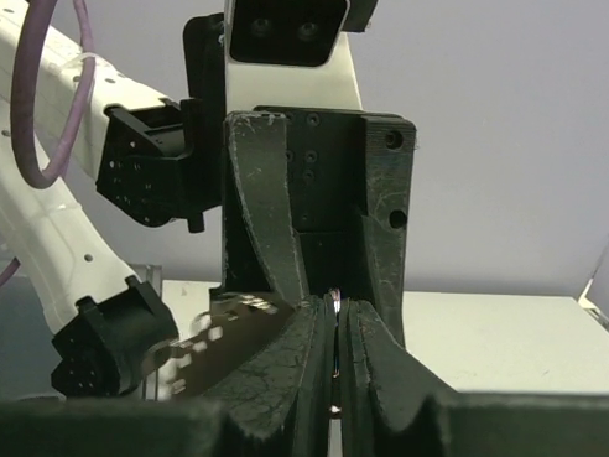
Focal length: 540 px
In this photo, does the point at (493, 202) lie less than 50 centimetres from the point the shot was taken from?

nope

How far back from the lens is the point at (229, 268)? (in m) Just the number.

0.214

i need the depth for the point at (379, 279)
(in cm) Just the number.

19.6

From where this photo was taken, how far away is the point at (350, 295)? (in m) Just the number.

0.222

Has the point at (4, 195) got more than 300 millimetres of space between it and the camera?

yep

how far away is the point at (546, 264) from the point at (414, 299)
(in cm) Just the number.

26.6

